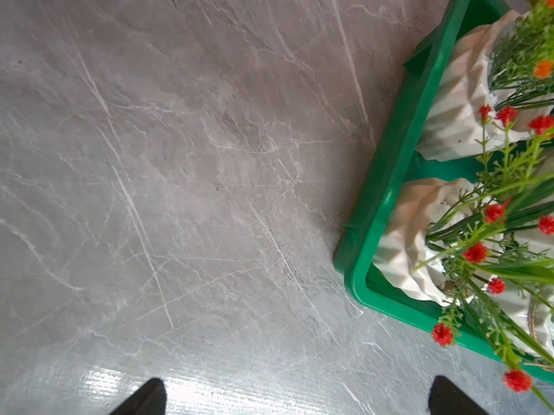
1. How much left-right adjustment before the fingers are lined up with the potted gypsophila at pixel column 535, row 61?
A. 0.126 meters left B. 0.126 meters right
B
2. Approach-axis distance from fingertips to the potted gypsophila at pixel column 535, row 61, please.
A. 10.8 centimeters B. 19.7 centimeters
A
